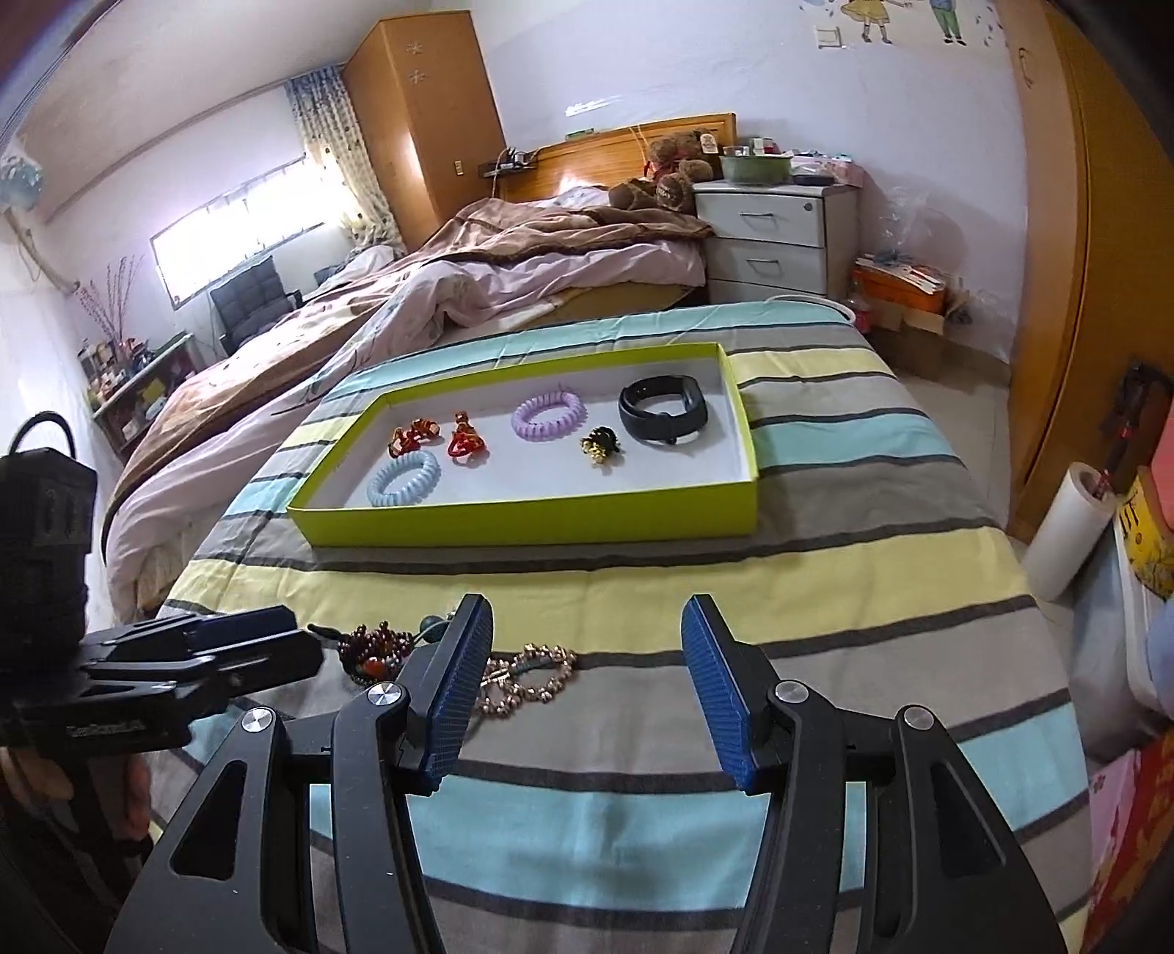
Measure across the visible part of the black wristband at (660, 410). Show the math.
Actual size: about 5.3 cm
Opposite edges: (620, 419), (705, 402)
Apparent size = sqrt((705 - 620)^2 + (419 - 402)^2) = 87 px
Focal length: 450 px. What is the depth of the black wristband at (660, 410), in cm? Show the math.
Depth = focal length * actual size / apparent size = 450 * 5.3 / 87 = 27.4 cm
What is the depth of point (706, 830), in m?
0.112
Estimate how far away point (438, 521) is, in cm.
22.3
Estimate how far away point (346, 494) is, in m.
0.302
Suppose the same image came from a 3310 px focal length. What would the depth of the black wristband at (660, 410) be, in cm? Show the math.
Depth = focal length * actual size / apparent size = 3310 * 5.3 / 87 = 201.6 cm
